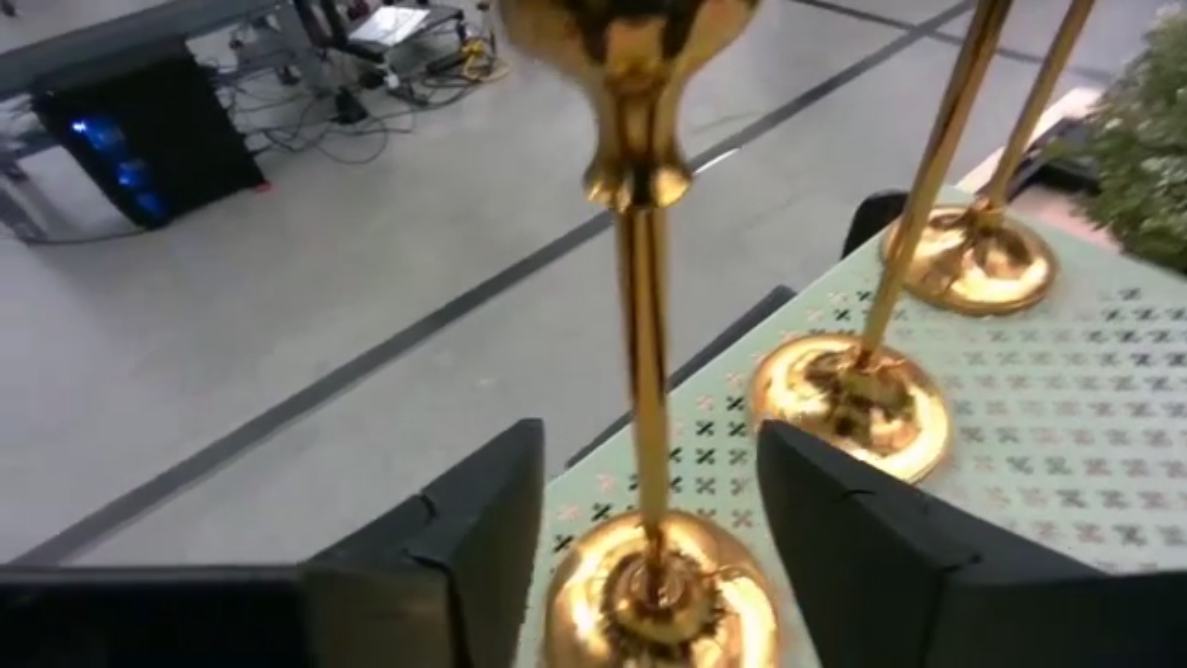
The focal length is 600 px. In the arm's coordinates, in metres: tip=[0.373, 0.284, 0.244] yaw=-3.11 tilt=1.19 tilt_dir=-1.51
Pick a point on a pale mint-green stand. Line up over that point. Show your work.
Pale mint-green stand: at (1061, 377)
Going straight down, the gripper lands at: (659, 626)
Gap right in the picture ≈ 0.156 m
Gap up in the picture ≈ 0.086 m
Picture right, in the arm's axes = (cos(yaw), sin(yaw)) = (cos(-3.11), sin(-3.11)) = (-1.000, -0.032)
Picture up, in the arm's axes = (-sin(yaw), cos(yaw)) = (0.032, -1.000)
Move = gap right × picture right + gap up × picture up = 0.156 × (-1.000, -0.032) + 0.086 × (0.032, -1.000) = (-0.153, -0.091) m
New position = tip + move = (0.373, 0.284) + (-0.153, -0.091) = (0.220, 0.193) m
Distance to move = √((-0.153)² + (-0.091)²) = 0.178 m
Lined up to begin with (within 0.02 m)? 0.178 ≥ 0.02, so no
